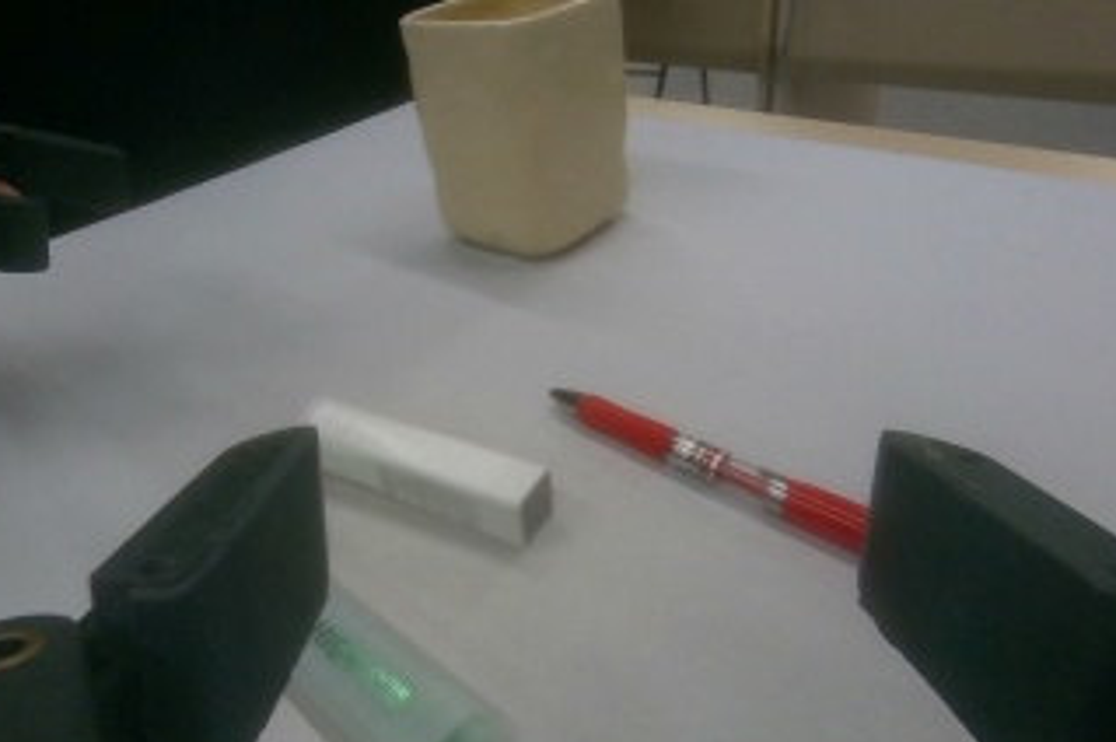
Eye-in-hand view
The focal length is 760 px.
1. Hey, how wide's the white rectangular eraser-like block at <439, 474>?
2.5 cm
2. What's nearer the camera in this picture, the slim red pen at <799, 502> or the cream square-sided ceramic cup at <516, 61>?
The slim red pen
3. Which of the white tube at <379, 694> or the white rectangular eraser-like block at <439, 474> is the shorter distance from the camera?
The white tube
